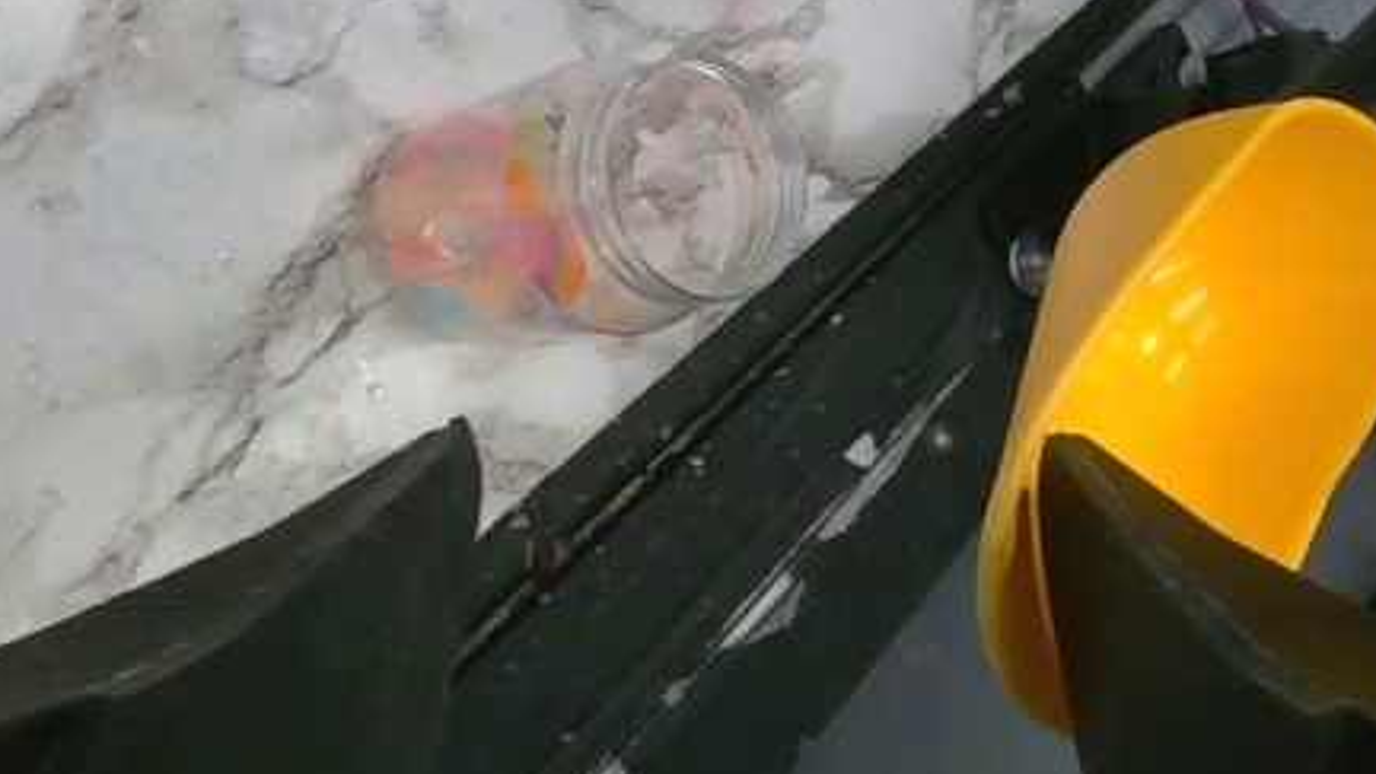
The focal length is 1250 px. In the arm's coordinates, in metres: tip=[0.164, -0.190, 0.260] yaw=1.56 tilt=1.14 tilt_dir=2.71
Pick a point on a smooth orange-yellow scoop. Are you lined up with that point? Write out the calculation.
Smooth orange-yellow scoop: at (1240, 269)
Going straight down, the gripper lands at: (178, 446)
Gap right in the image ≈ 0.093 m
Gap up in the image ≈ 0.029 m
Image right, in the arm's axes = (cos(yaw), sin(yaw)) = (cos(1.56), sin(1.56)) = (0.011, 1.000)
Image up, in the arm's axes = (-sin(yaw), cos(yaw)) = (-1.000, 0.011)
Move = gap right × image right + gap up × image up = 0.093 × (0.011, 1.000) + 0.029 × (-1.000, 0.011) = (-0.028, 0.093) m
Goal = tip + move = (0.164, -0.190) + (-0.028, 0.093) = (0.136, -0.097) m
Length of the move = √((-0.028)² + 0.093²) = 0.097 m
Lined up (within 0.02 m)? 0.097 ≥ 0.02, so no
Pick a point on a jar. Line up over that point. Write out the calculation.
Jar: at (613, 199)
Going straight down, the gripper lands at: (178, 446)
Gap right in the image ≈ 0.062 m
Gap up in the image ≈ 0.058 m
Image right, in the arm's axes = (cos(yaw), sin(yaw)) = (cos(1.56), sin(1.56)) = (0.011, 1.000)
Image up, in the arm's axes = (-sin(yaw), cos(yaw)) = (-1.000, 0.011)
Move = gap right × image right + gap up × image up = 0.062 × (0.011, 1.000) + 0.058 × (-1.000, 0.011) = (-0.057, 0.063) m
Goal = tip + move = (0.164, -0.190) + (-0.057, 0.063) = (0.107, -0.127) m
Length of the move = √((-0.057)² + 0.063²) = 0.085 m
Lined up already (within 0.02 m)? 0.085 ≥ 0.02, so no
